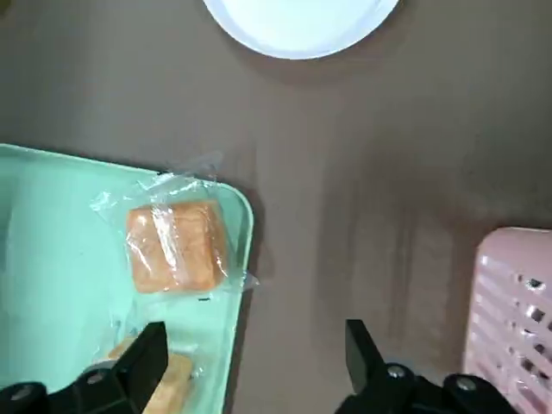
**Question:** On which side, left or right, of the fingers is the bread pack @ (173,247)?
**Answer:** left

**Question:** How far off are the gripper fingertips from the white plate @ (297,21) (inches)?
**Answer:** 10.2

**Question:** How far is the bread pack @ (173,247) from me, looking through this camera (inches)?
**Answer:** 10.7

